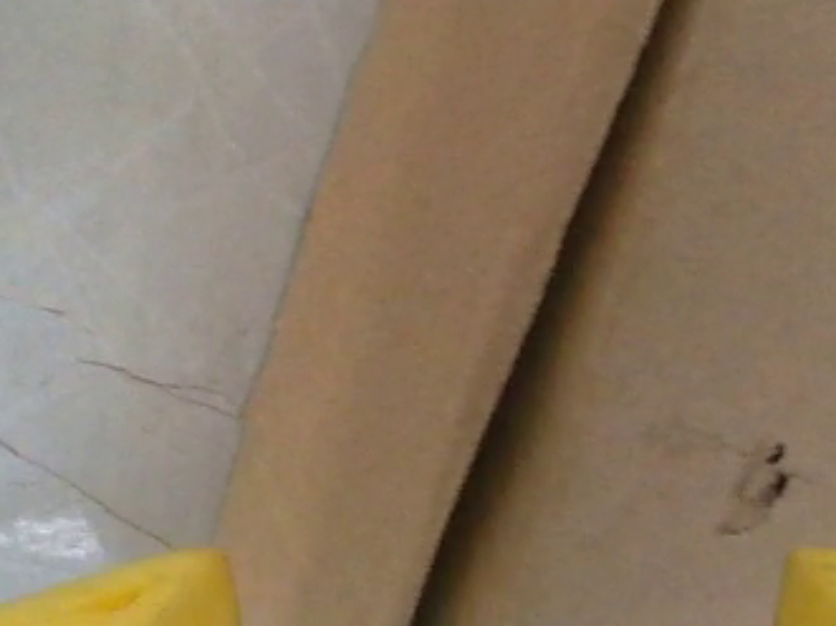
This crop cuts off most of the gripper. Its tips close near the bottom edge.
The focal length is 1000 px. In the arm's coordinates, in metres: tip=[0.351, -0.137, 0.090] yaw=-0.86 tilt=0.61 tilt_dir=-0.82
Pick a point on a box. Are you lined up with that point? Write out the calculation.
Box: pixel (814, 175)
Spot straight below the gripper: (392, 478)
Gap right in the image ≈ 0.048 m
Gap up in the image ≈ 0.030 m
Image right, in the arm's axes = (cos(yaw), sin(yaw)) = (cos(-0.86), sin(-0.86)) = (0.652, -0.758)
Image up, in the arm's axes = (-sin(yaw), cos(yaw)) = (0.758, 0.652)
Move = gap right · image right + gap up · image up = 0.048 · (0.652, -0.758) + 0.030 · (0.758, 0.652) = (0.054, -0.017) m
Target = tip + move = (0.351, -0.137) + (0.054, -0.017) = (0.405, -0.154) m
Length of the move = √(0.054² + (-0.017)²) = 0.057 m
Lined up (within 0.02 m)? 0.057 ≥ 0.02, so no
